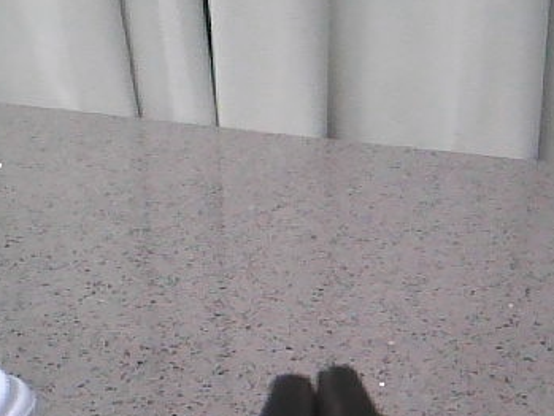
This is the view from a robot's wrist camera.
Q1. Quick sanity check: the spot at (407,64) more than 0.9 m out from the camera? (Y/N)
A1. N

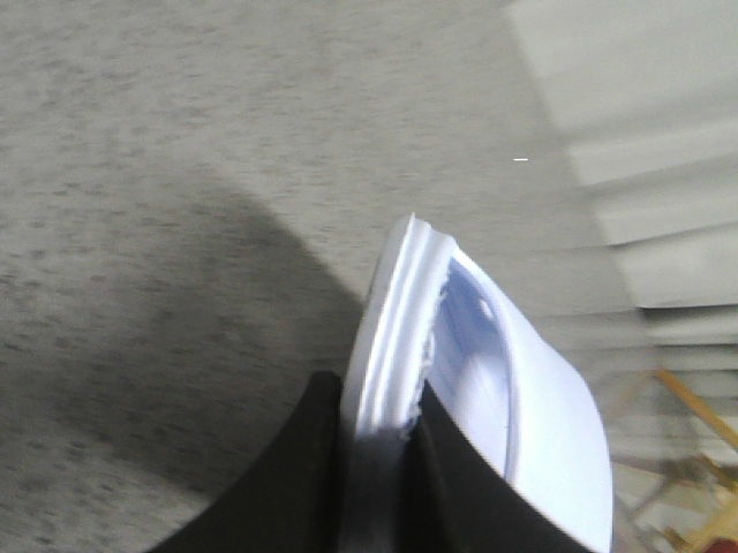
Q2. Quick sanity check: the spot at (72,28) more than 0.08 m out from the camera? (Y/N)
A2. Y

